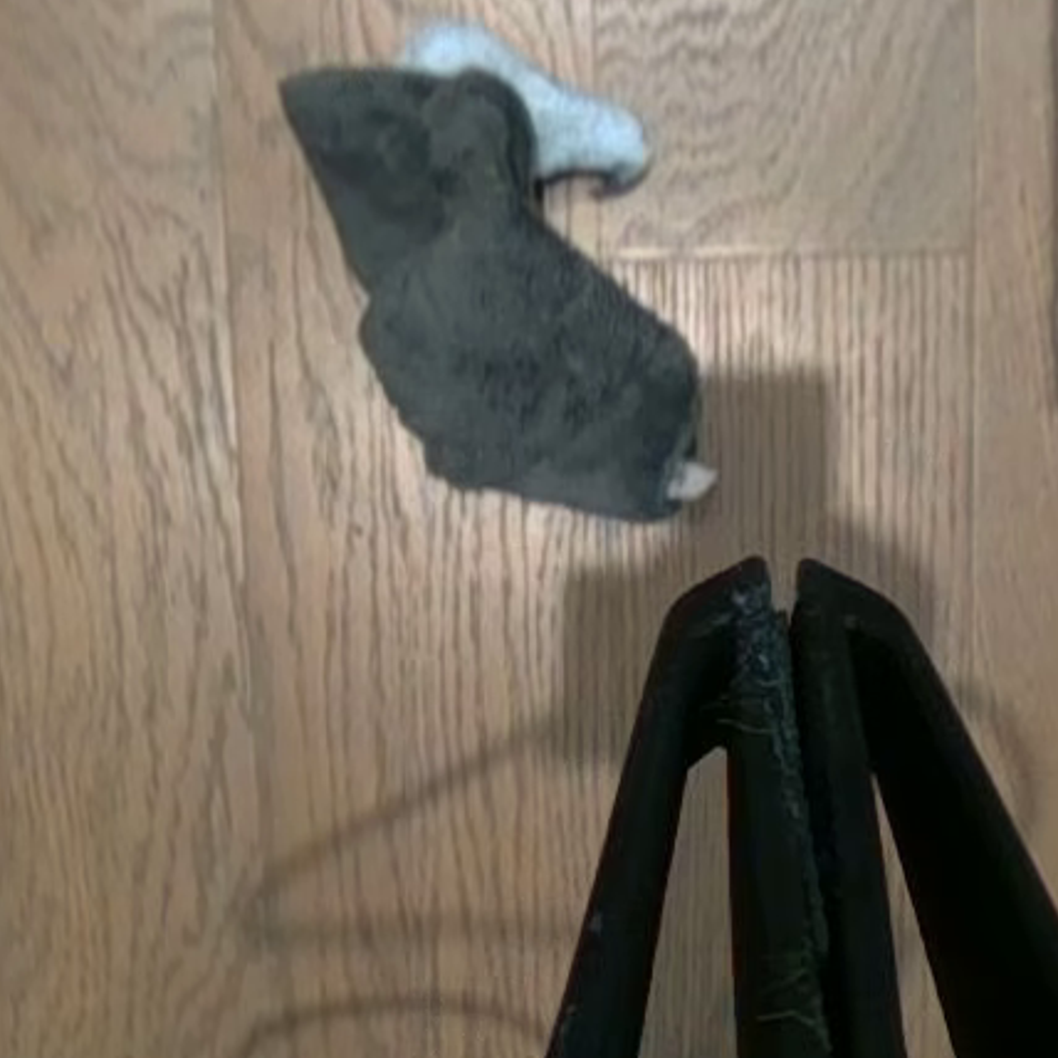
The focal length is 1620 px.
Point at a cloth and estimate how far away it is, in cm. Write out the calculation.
Pixel: (498, 320)
Endpoints: (431, 26), (596, 515)
Size in pixels = √((596 - 431)² + (515 - 26)²) = 516 px
Real size ≈ 16.6 cm
Distance from the camera = focal length × real size / size in pixels = 1620 × 16.6 / 516 = 52.1 cm
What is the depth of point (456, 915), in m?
0.589
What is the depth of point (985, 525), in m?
0.564
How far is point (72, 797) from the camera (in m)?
0.580
